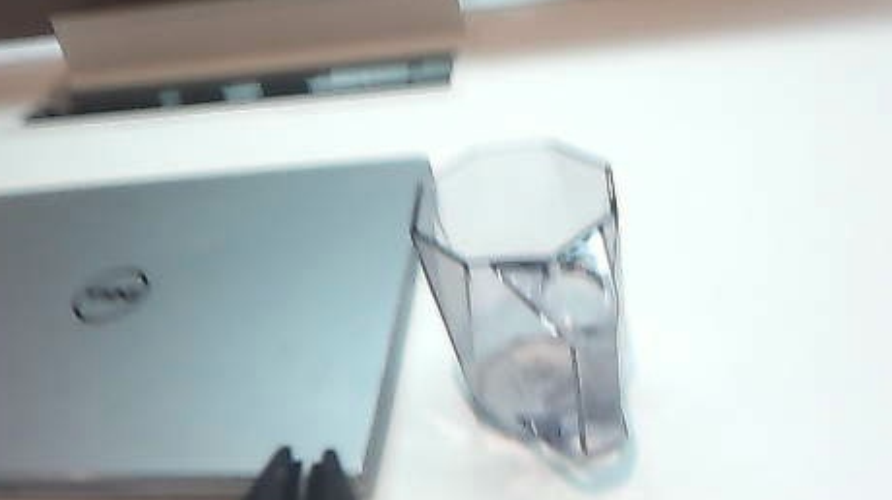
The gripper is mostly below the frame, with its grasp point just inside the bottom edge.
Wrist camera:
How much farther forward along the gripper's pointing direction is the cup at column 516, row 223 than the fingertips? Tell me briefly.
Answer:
Still 244 mm.
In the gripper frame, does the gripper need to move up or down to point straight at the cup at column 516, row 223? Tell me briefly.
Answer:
It's down in the gripper's frame.
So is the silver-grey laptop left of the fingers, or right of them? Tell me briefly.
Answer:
Easy: left.
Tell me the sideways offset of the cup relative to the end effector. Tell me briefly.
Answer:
Something like 58 mm to the right.
